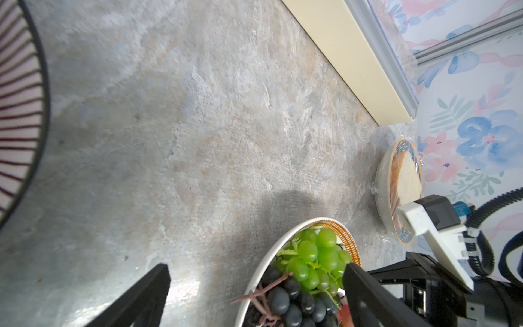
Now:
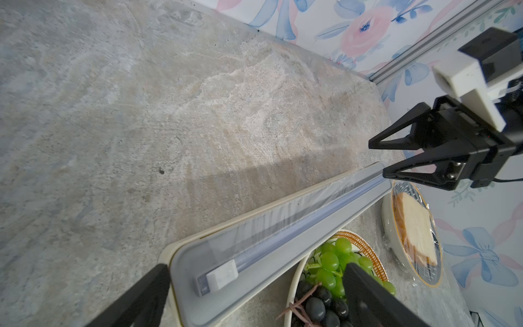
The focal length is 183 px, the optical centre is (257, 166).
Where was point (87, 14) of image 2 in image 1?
out of view
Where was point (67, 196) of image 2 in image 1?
out of view
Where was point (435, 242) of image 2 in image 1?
hidden
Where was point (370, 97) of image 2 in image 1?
[408, 68]
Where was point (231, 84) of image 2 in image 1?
out of view
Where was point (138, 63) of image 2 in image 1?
out of view
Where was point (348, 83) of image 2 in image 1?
[393, 37]
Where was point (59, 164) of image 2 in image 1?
out of view
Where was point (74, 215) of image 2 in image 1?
out of view
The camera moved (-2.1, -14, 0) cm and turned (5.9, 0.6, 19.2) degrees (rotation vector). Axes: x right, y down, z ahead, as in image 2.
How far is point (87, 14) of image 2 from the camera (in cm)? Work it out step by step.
Match in image 1: out of view, so can't triangulate
Depth: about 18.3 cm
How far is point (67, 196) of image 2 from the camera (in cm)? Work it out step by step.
Match in image 1: out of view, so can't triangulate
Depth: about 13.6 cm
